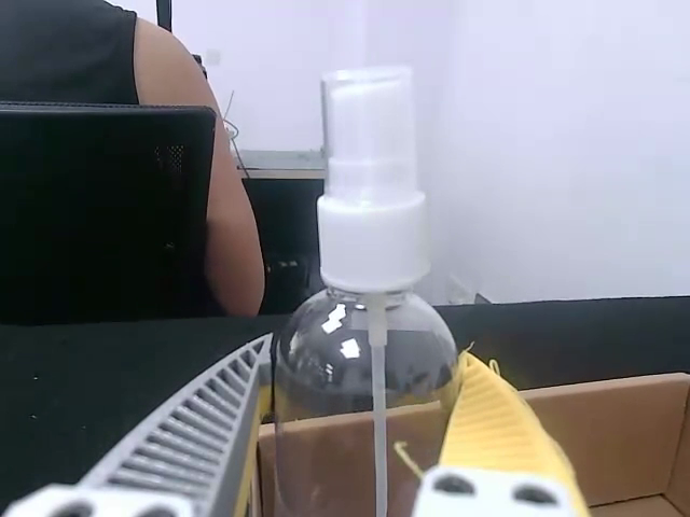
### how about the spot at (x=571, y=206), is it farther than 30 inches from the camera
Yes.

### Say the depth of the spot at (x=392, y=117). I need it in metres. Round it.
0.09 metres.

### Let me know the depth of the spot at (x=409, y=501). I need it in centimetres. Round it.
11 centimetres.

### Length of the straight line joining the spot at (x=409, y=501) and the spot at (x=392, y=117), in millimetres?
83 millimetres.

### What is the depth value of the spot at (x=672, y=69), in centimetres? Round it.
88 centimetres.

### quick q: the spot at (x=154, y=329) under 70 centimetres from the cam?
Yes.

